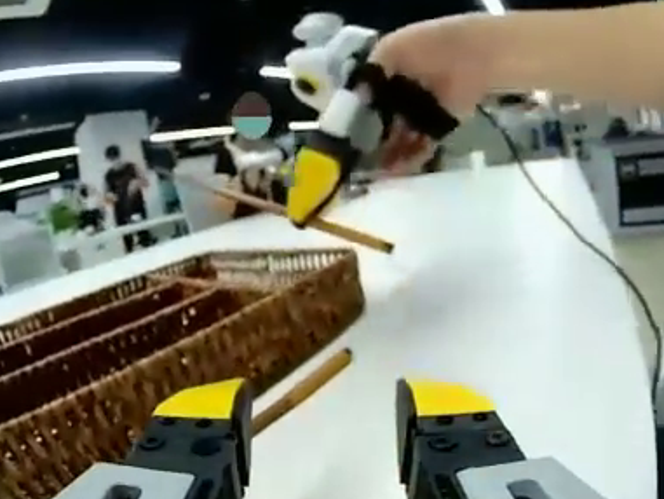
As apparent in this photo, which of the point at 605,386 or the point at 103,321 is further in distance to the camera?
the point at 103,321

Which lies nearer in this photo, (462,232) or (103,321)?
(103,321)

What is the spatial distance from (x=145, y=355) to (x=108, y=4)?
2.81 metres

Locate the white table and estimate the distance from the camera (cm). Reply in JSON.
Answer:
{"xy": [494, 302], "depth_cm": 27.4}

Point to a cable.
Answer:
[581, 232]

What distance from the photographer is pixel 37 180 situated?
3085 millimetres

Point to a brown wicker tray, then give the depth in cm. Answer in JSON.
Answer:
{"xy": [232, 320], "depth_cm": 20.8}

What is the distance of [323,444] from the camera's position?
0.534 feet

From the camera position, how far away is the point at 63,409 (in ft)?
0.41

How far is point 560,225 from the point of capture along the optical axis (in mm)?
431

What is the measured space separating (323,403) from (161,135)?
413.3 cm

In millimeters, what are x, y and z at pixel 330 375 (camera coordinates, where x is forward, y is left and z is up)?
(222, 0, -79)

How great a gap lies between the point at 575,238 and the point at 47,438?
1.637 feet

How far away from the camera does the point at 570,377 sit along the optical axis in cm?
15.9

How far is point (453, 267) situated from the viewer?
1.235 ft

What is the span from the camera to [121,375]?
0.15 m

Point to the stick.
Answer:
(344, 231)

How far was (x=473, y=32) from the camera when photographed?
0.23m

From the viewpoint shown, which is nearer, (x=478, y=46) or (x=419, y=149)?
(x=478, y=46)

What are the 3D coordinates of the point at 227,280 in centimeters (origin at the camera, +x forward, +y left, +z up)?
(44.1, 12.8, -3.8)

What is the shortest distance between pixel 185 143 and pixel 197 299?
4001mm
